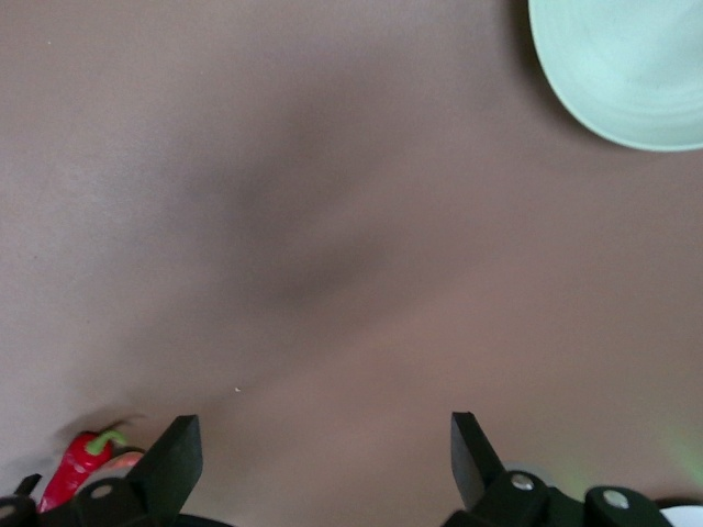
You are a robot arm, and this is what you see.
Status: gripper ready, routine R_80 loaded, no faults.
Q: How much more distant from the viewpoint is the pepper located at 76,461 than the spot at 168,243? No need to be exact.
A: 10 cm.
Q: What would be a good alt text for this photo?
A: A robot gripper's black fingers reach over a mostly bare surface with a few items near the edges.
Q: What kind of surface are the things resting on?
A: A plain brownish-pink surface
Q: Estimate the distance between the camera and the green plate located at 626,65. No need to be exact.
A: 27 cm.
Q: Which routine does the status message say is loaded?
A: The loaded routine is R_80.
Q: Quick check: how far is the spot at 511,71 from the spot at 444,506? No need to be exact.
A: 51 cm.
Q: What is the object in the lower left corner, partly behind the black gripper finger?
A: A red pepper with a green stem
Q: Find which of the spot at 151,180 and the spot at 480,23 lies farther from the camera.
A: The spot at 151,180.
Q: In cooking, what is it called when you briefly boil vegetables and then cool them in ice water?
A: Blanching
